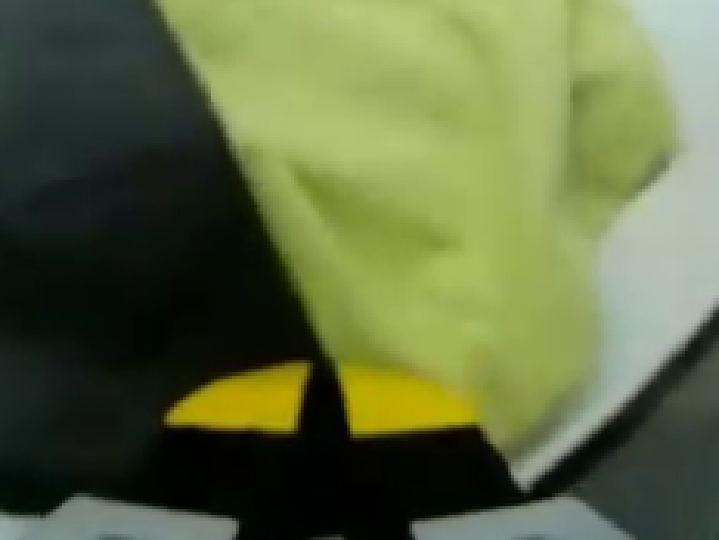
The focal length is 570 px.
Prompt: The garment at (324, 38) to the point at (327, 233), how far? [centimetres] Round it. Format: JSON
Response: {"estimate_cm": 6}

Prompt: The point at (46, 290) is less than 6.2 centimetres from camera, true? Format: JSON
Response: {"estimate": false}

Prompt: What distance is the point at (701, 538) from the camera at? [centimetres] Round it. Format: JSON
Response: {"estimate_cm": 12}

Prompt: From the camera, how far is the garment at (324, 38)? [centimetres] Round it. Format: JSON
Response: {"estimate_cm": 15}

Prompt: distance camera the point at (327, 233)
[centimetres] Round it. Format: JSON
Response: {"estimate_cm": 14}

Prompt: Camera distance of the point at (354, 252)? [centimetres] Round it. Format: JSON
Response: {"estimate_cm": 14}

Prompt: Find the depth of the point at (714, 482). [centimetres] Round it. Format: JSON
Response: {"estimate_cm": 13}

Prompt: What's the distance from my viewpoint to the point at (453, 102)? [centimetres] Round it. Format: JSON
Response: {"estimate_cm": 14}

